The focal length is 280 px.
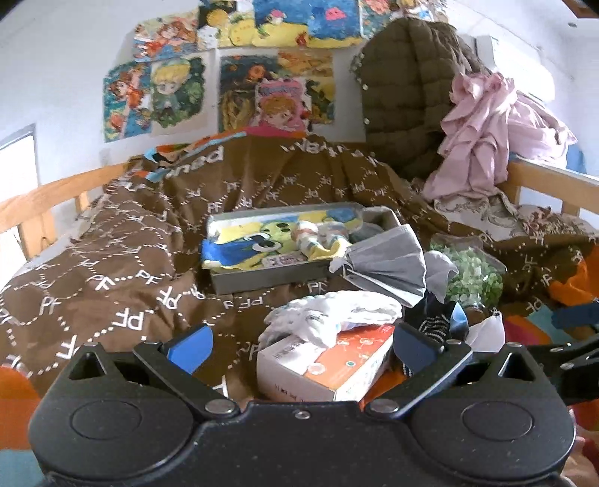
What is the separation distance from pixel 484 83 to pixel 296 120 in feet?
2.673

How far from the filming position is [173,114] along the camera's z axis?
1.022 m

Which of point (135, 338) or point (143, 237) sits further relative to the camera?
point (143, 237)

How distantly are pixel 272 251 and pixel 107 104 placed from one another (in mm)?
1171

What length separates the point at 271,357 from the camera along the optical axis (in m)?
0.212

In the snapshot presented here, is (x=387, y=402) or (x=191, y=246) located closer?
(x=387, y=402)

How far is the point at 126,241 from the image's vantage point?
40.3 cm

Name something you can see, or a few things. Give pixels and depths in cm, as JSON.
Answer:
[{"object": "rigid orange-and-white tissue box", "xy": [330, 367], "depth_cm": 20.3}, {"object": "pleated grey mask", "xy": [388, 262], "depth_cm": 30.4}, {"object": "brown quilt", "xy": [112, 270], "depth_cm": 30.0}, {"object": "shallow grey box", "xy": [270, 279], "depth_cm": 40.8}, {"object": "cartoon-printed cloth", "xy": [262, 243], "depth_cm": 54.2}, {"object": "nubby white glove", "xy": [334, 312], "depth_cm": 23.1}]

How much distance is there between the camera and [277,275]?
40.9cm

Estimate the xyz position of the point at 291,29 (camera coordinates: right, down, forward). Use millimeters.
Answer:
(-52, -1051, 968)

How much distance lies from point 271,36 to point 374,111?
0.615 metres

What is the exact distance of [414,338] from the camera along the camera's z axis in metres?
0.111

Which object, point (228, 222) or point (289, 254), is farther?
point (228, 222)

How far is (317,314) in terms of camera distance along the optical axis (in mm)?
229

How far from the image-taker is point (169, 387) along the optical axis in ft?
0.212

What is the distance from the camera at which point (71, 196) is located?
516 millimetres

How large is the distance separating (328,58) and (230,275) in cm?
119.6

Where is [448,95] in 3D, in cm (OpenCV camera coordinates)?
(44.7, -50.1, 66.8)
